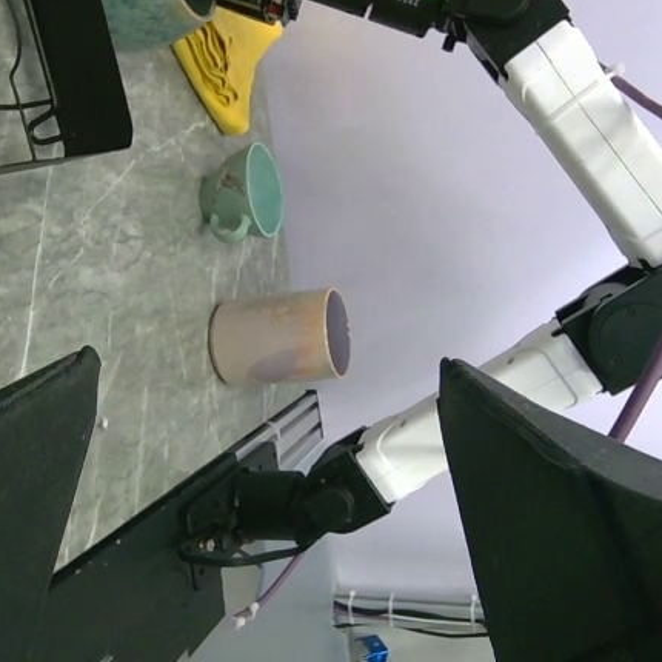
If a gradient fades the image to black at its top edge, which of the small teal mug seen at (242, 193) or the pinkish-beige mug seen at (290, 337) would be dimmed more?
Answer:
The small teal mug.
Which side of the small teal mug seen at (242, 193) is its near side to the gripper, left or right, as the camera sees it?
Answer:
Right.
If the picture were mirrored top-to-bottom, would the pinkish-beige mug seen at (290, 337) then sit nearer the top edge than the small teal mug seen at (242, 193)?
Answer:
Yes.
